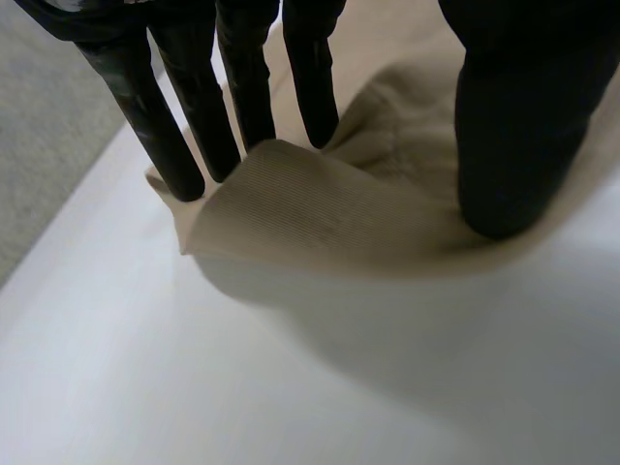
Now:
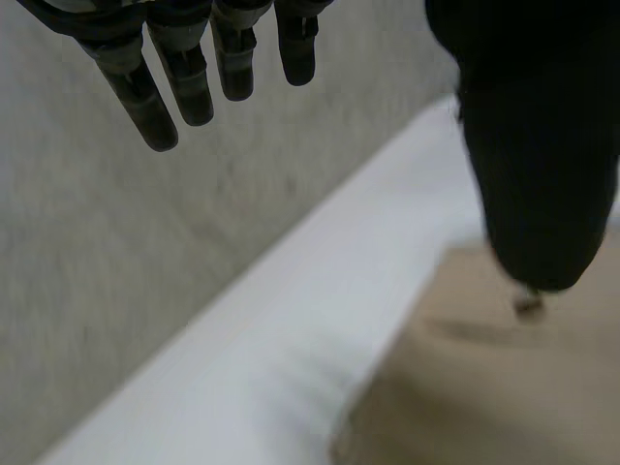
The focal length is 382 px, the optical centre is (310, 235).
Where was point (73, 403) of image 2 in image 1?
[18, 216]
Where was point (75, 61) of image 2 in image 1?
out of view
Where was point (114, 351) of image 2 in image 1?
[48, 149]
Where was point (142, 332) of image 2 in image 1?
[77, 123]
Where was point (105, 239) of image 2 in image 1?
out of view
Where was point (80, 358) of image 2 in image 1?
[5, 161]
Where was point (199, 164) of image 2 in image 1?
out of view
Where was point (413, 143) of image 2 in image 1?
out of view
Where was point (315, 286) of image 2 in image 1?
out of view
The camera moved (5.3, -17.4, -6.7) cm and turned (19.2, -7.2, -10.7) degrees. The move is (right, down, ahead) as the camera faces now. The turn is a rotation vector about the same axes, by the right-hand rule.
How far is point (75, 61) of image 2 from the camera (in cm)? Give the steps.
Match in image 1: out of view, so can't triangulate
Depth by eye ~ 54.6 cm
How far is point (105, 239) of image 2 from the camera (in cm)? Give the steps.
Match in image 1: out of view, so can't triangulate
Depth by eye ~ 57.5 cm
